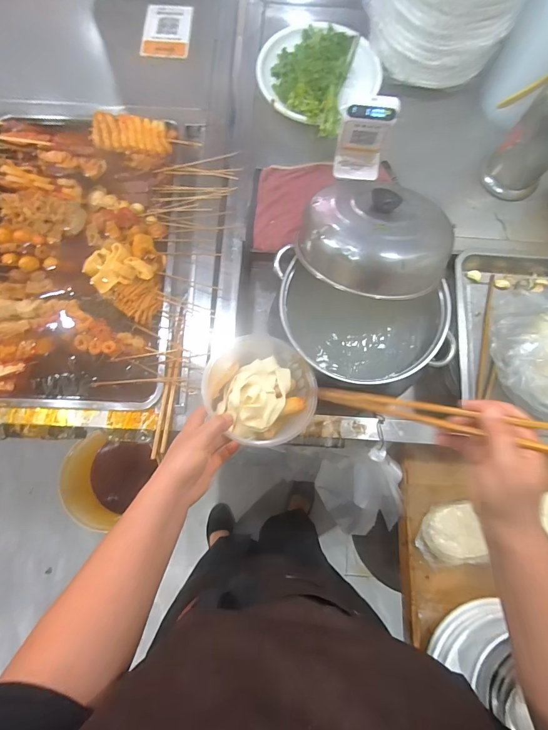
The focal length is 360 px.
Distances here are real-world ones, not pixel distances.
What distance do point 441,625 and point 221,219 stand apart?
0.825 metres

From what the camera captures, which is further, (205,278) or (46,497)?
(46,497)

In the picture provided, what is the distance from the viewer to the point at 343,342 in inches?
25.56

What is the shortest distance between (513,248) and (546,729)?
699 mm

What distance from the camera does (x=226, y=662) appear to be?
0.860 feet

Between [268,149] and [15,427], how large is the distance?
0.709 metres

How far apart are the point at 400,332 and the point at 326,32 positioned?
0.654 m

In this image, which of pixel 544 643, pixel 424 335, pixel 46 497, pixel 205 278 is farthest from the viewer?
pixel 46 497

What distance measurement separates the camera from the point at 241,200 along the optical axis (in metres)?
0.704

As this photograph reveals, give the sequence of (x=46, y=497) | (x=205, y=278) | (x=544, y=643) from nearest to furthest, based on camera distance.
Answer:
(x=544, y=643)
(x=205, y=278)
(x=46, y=497)

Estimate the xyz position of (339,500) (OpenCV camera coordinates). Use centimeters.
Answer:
(13.2, 27.1, 71.6)

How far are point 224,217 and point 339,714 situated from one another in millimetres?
706

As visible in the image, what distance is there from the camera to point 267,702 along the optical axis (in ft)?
0.757

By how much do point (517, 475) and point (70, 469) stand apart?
113.3 centimetres

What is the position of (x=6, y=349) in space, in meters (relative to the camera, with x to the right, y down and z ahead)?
(-0.477, -0.027, 0.638)

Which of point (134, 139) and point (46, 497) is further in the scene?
point (46, 497)

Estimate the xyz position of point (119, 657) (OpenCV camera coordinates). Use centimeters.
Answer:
(-14.6, 27.7, 33.8)

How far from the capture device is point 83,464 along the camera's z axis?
110.0cm

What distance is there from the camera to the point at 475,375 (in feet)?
2.263

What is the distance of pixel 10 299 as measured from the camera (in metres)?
0.649

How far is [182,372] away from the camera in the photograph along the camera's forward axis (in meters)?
0.636

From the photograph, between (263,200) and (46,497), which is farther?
(46,497)

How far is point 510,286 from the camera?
71.2cm
